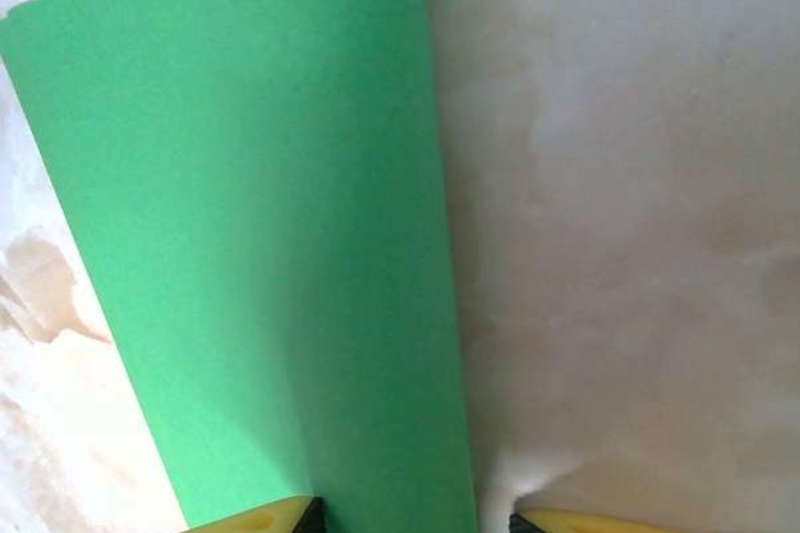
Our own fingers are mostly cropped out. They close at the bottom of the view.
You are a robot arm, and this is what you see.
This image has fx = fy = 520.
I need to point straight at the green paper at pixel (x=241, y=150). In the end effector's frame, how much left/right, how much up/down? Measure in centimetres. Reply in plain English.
Aligning the claw with the green paper at pixel (x=241, y=150) in gripper coordinates takes 2.7 cm left and 6.2 cm up.

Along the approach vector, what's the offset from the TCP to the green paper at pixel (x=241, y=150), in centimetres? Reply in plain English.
Depth-wise, along the approach, the green paper at pixel (x=241, y=150) lies in front of the fingers by 0.9 cm.

